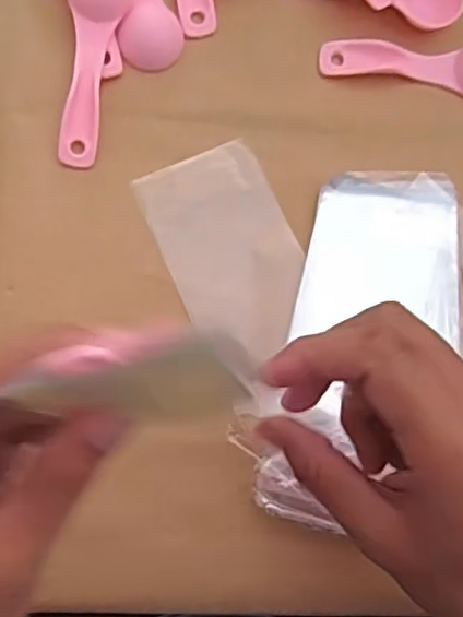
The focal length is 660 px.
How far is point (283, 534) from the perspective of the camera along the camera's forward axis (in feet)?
1.080

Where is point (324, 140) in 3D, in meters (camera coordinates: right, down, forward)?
(0.051, -0.092, 0.388)

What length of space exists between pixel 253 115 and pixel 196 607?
27.1cm

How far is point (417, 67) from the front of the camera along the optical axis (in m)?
0.402

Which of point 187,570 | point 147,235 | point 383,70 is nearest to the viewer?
point 187,570

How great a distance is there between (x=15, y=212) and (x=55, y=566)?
0.611 feet

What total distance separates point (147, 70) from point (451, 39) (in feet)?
0.567

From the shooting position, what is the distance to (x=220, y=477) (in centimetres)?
33.1

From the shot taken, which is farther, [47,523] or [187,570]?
[187,570]

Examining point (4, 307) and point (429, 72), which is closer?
point (4, 307)

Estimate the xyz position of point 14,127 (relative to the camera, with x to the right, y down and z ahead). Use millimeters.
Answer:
(-118, -97, 365)

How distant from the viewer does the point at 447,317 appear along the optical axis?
375 mm

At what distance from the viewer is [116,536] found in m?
0.317

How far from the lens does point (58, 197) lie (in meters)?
0.358

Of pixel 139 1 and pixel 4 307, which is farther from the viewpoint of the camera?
pixel 139 1

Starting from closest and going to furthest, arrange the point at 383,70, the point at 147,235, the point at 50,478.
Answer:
the point at 50,478 → the point at 147,235 → the point at 383,70

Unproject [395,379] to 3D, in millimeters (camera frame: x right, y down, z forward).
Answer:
(55, 24, 224)

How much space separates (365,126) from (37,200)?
0.186 meters

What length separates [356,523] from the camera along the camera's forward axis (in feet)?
0.834

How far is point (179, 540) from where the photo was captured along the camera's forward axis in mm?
325

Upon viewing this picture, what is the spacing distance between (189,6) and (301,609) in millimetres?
333

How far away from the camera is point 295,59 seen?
15.65 inches
